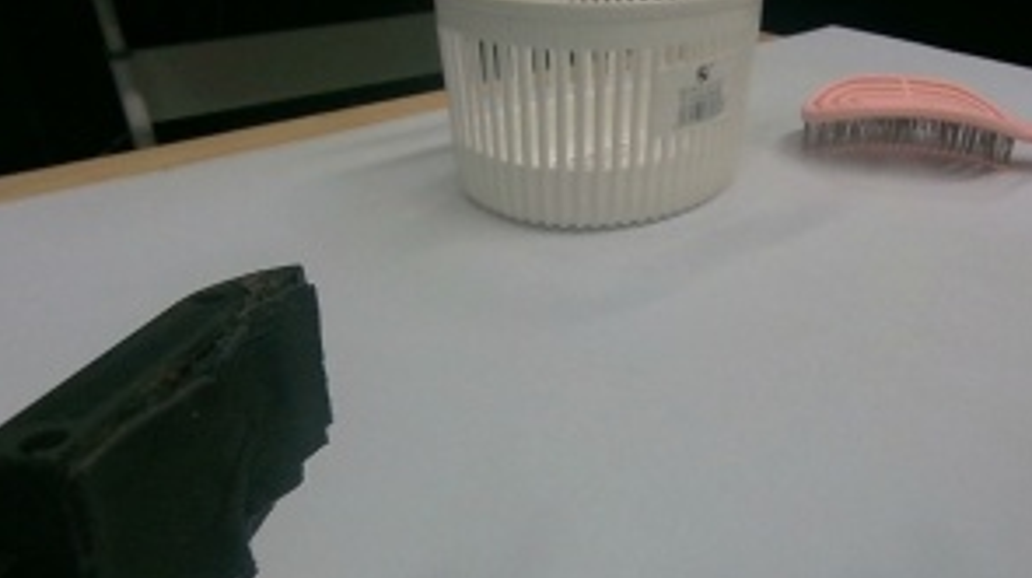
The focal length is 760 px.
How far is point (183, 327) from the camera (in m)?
0.072
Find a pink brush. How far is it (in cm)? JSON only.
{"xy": [872, 113], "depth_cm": 42.2}
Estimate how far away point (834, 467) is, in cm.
22.0
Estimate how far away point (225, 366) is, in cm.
7.0
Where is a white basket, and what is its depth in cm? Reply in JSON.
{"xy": [596, 47], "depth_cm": 30.1}
